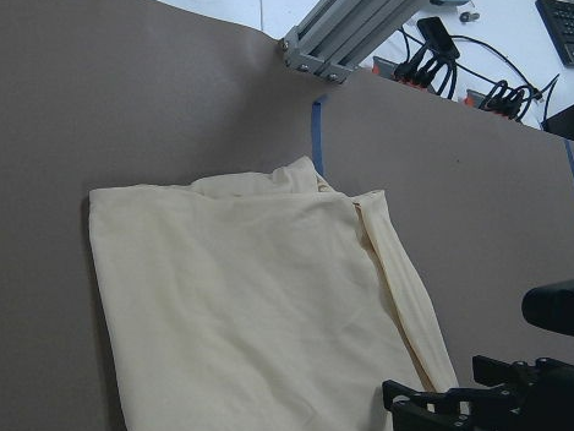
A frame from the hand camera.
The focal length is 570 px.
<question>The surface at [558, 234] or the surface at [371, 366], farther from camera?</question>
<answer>the surface at [558, 234]</answer>
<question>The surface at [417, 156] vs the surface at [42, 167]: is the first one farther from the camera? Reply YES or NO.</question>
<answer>YES</answer>
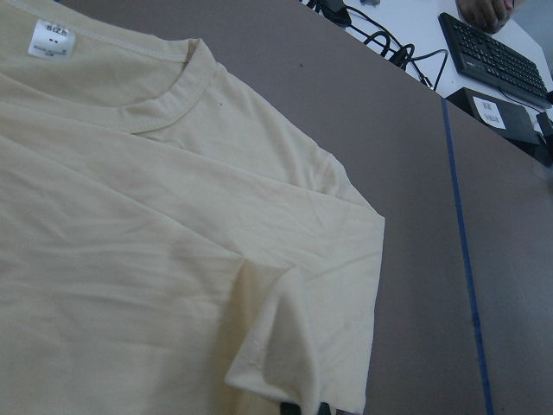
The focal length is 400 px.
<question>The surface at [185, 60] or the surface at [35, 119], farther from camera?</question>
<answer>the surface at [185, 60]</answer>
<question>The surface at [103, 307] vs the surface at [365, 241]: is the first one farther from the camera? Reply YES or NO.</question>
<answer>NO</answer>
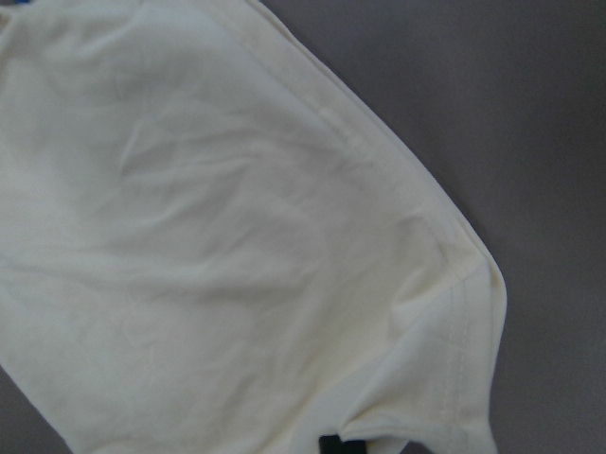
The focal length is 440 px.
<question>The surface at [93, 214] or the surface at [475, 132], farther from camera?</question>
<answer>the surface at [93, 214]</answer>
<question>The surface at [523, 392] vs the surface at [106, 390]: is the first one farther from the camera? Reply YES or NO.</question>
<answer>NO</answer>
